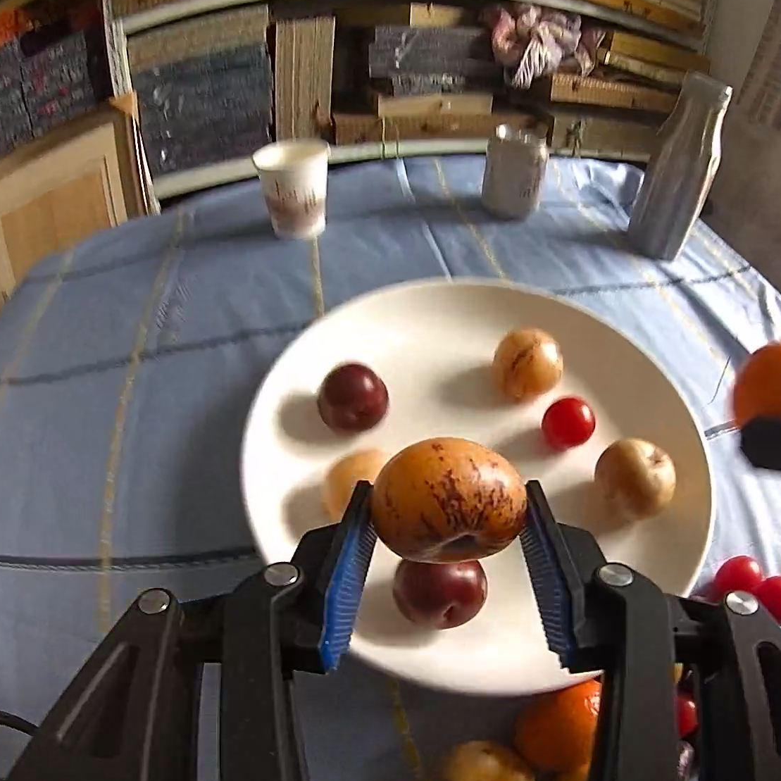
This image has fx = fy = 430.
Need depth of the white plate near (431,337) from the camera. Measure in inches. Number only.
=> 11.5
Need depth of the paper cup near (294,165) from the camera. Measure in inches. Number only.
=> 12.8
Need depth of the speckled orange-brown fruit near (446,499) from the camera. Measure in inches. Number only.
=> 3.8
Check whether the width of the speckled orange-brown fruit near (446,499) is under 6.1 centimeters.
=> yep
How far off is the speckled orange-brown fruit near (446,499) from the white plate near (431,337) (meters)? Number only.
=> 0.205
